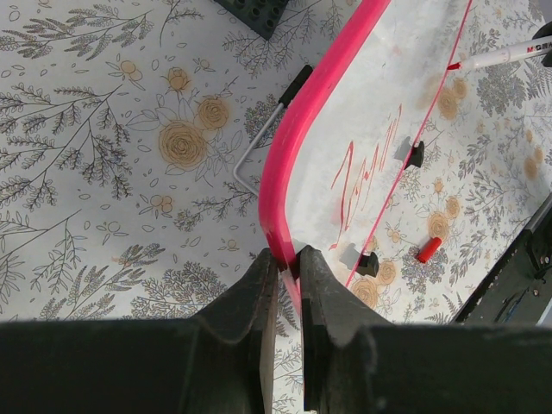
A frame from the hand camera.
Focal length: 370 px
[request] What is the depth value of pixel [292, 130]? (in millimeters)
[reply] about 96 mm
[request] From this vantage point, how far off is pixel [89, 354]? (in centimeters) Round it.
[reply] about 3 cm
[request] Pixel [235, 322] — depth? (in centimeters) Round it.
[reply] about 7 cm
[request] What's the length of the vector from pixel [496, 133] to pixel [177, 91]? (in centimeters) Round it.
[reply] about 47 cm
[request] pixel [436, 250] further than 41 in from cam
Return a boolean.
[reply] false
